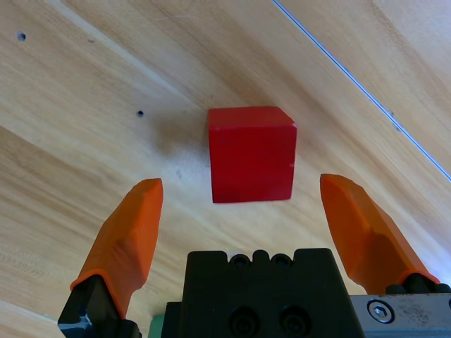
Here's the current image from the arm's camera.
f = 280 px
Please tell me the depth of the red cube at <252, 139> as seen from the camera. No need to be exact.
It's roughly 13 cm from the lens.
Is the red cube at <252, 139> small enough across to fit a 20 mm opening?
no
